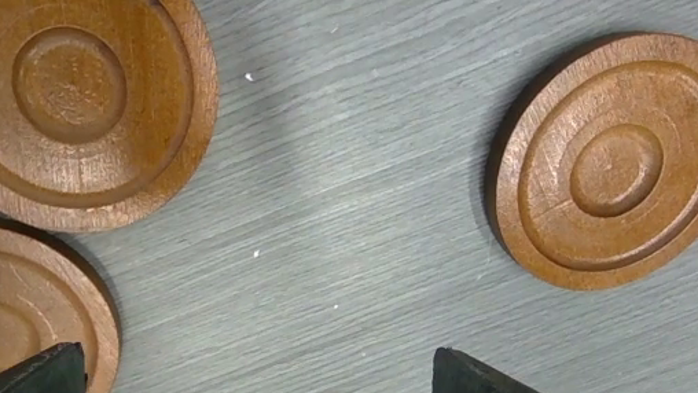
Query: In the left-right direction, how far is the brown coaster seen at (628, 139) from the fingers? No need to be exact. Tell me briefly.
Result: My estimate is 6 inches right.
Query: Along the tool's pointing axis, how far past the tip is the brown coaster seen at (628, 139)? No need to be exact. Tell me briefly.
Result: 5 inches more.
